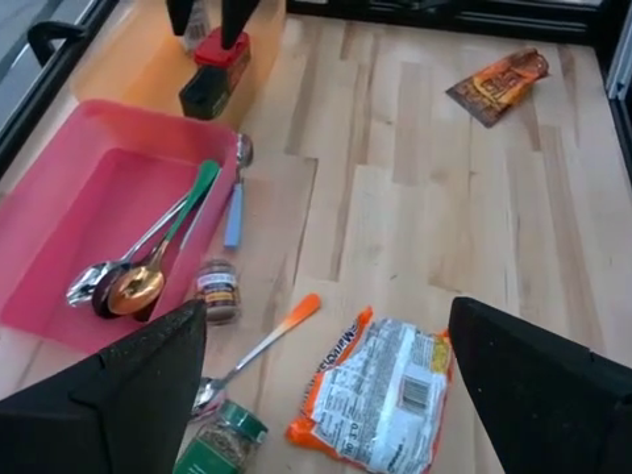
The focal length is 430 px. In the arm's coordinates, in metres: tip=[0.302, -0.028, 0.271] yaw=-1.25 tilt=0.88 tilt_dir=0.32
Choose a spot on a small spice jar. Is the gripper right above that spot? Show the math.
Small spice jar: at (217, 290)
Where the gripper would land: (304, 433)
Error right in the picture ≈ -0.076 m
Error up in the picture ≈ 0.116 m
Picture right, in the arm's axes = (cos(yaw), sin(yaw)) = (cos(-1.25), sin(-1.25)) = (0.315, -0.949)
Picture up, in the arm's axes = (-sin(yaw), cos(yaw)) = (0.949, 0.315)
Move = error right × picture right + error up × picture up = -0.076 × (0.315, -0.949) + 0.116 × (0.949, 0.315) = (0.086, 0.109) m
Target = tip + move = (0.302, -0.028) + (0.086, 0.109) = (0.388, 0.081) m
Length of the move = √(0.086² + 0.109²) = 0.139 m
Lined up (within 0.02 m)? 0.139 ≥ 0.02, so no
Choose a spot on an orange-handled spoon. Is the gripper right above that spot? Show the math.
Orange-handled spoon: at (261, 345)
Where the gripper would land: (304, 433)
Error right in the picture ≈ -0.038 m
Error up in the picture ≈ 0.077 m
Picture right, in the arm's axes = (cos(yaw), sin(yaw)) = (cos(-1.25), sin(-1.25)) = (0.315, -0.949)
Picture up, in the arm's axes = (-sin(yaw), cos(yaw)) = (0.949, 0.315)
Move = error right × picture right + error up × picture up = -0.038 × (0.315, -0.949) + 0.077 × (0.949, 0.315) = (0.061, 0.060) m
Target = tip + move = (0.302, -0.028) + (0.061, 0.060) = (0.363, 0.032) m
Length of the move = √(0.061² + 0.060²) = 0.086 m
Lined up (within 0.02 m)? 0.086 ≥ 0.02, so no
